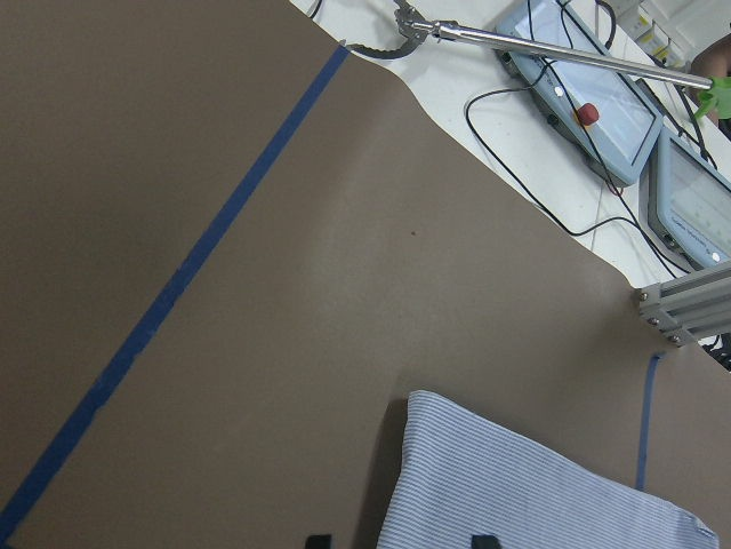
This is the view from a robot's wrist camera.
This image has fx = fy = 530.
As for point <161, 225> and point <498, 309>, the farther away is point <498, 309>.
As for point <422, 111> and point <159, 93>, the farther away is point <422, 111>.
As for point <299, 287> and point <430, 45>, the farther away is point <430, 45>.
